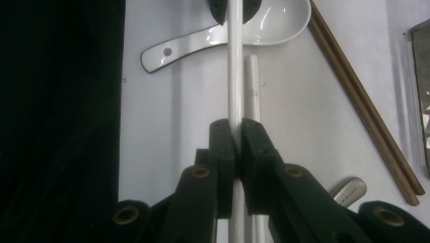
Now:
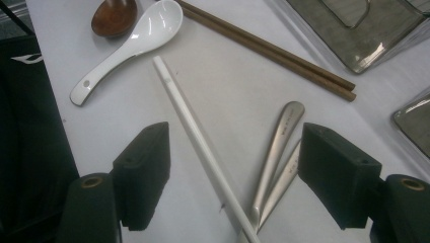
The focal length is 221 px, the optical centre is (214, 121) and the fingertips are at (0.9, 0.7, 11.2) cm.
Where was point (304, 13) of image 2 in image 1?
[422, 83]
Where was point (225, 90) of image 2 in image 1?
[302, 131]
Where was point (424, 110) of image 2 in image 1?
out of view
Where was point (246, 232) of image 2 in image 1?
out of view
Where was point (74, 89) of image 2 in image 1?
[150, 50]
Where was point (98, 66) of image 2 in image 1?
[190, 37]
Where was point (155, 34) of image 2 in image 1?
[266, 31]
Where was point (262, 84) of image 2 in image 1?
[339, 143]
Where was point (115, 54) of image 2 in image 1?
[212, 31]
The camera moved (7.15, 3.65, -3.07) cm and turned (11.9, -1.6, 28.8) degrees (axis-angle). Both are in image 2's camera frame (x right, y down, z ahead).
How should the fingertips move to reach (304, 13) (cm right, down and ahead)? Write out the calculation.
Same point in image 1: (422, 83)
Lens distortion: small
Without the rotation = (422, 83) rotated by (-11.9, 1.6, -28.8) degrees = (389, 34)
Parallax in x = 389 - 304 = 85 px
Pixels from centre = 389 - 214 = 175 px
Depth = (focal length · move right - pixels from centre · move ahead) / parallax = (221 · 7.15 - 175 · (-3.07)) / 85 = (1580.15 - (-537.25)) / 85 = 2117.4 / 85 = 24.9 cm
Right of the camera = (x - centre x) · depth / focal length = (304 - 214) · 24.9 / 221 = 10.1 cm
Down from the camera = (y - centre y) · depth / focal length = (13 - 121) · 24.9 / 221 = -12.2 cm
Offset = (right, down, depth) - fingertips = (10.1, -12.2, 24.9) - (0.9, 0.7, 11.2) = (9.2, -12.9, 13.7) cm
If I closed now, would that point be between the fingertips? no
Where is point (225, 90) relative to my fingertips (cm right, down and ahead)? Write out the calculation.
Same point in image 1: (302, 131)
Lens distortion: small
Without the rotation = (302, 131) rotated by (-11.9, 1.6, -28.8) degrees = (315, 130)
Parallax in x = 315 - 225 = 90 px
Pixels from centre = 315 - 214 = 101 px
Depth = (focal length · move right - pixels from centre · move ahead) / parallax = (221 · 7.15 - 101 · (-3.07)) / 90 = (1580.15 - (-310.07)) / 90 = 1890.22 / 90 = 21.0 cm
Right of the camera = (x - centre x) · depth / focal length = (225 - 214) · 21.0 / 221 = 1.0 cm
Down from the camera = (y - centre y) · depth / focal length = (90 - 121) · 21.0 / 221 = -2.9 cm
Offset = (right, down, depth) - fingertips = (1.0, -2.9, 21.0) - (0.9, 0.7, 11.2) = (0.1, -3.6, 9.8) cm
If I closed now, would that point be between the fingertips? no
